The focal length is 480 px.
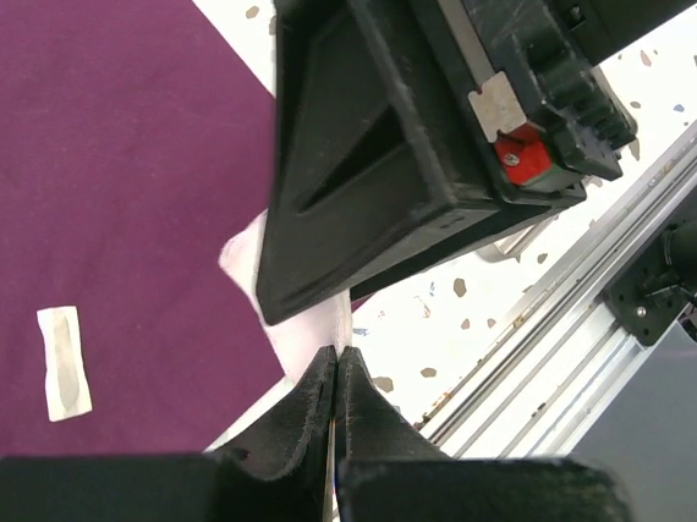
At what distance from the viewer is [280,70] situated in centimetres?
11.4

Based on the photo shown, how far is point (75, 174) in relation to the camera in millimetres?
331

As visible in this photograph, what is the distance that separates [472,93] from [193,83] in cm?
32.3

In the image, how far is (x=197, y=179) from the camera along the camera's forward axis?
0.35 metres

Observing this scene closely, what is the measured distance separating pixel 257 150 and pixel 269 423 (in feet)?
1.00

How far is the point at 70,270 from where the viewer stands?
1.053 ft

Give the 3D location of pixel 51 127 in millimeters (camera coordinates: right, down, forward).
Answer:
(-201, -90, 331)

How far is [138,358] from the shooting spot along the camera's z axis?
324 millimetres

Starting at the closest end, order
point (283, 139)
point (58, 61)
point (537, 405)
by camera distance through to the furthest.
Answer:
point (283, 139) < point (58, 61) < point (537, 405)

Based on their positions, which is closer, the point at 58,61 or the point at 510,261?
the point at 58,61

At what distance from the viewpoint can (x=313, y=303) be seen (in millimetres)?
126

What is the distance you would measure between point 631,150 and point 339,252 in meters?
0.46

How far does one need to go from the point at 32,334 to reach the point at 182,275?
9.8 cm

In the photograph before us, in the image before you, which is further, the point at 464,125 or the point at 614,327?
the point at 614,327

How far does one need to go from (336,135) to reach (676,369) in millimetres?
473

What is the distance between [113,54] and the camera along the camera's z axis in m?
0.35

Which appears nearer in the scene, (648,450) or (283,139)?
(283,139)

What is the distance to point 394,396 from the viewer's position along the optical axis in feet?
1.21

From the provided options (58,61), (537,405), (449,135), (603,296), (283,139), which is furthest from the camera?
(603,296)

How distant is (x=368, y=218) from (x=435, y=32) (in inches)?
1.59

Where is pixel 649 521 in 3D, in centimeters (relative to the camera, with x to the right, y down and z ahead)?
(27.1, 23.5, 40.7)

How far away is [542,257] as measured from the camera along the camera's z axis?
42.0 centimetres

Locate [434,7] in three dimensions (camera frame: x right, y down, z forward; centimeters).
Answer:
(1.7, -5.0, 9.4)
